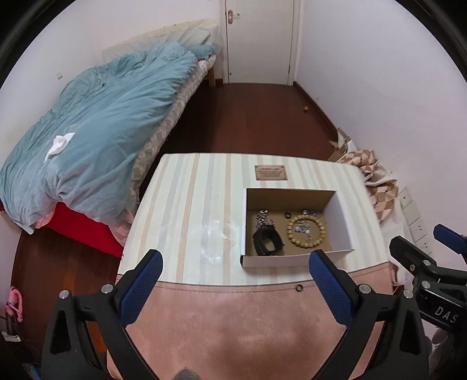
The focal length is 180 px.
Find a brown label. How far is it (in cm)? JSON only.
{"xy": [270, 172], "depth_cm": 41.7}
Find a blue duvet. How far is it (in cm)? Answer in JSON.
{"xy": [102, 117], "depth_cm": 35.6}
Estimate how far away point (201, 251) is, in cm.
30.9
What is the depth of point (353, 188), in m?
0.39
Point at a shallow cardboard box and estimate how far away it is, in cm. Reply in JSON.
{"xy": [339, 222], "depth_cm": 28.0}
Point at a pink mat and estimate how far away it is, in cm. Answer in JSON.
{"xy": [233, 321], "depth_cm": 23.5}
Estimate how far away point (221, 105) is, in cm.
156.9
